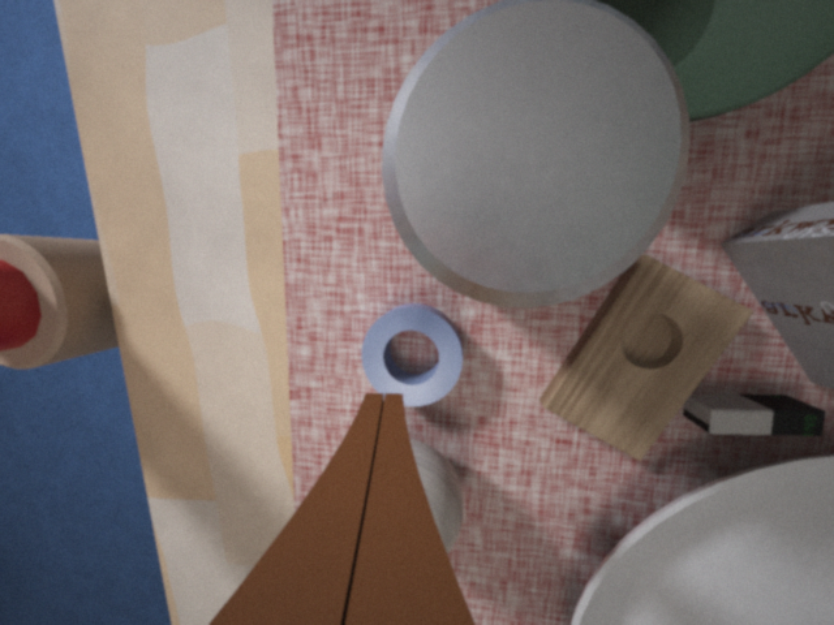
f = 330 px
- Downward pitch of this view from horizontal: 79 degrees
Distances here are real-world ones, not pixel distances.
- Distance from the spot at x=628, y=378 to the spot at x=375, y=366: 14 cm
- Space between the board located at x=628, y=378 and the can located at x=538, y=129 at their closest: 5 cm
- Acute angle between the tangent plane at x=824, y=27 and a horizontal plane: 67 degrees
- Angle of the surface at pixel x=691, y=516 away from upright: 67 degrees
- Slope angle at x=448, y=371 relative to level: 0 degrees
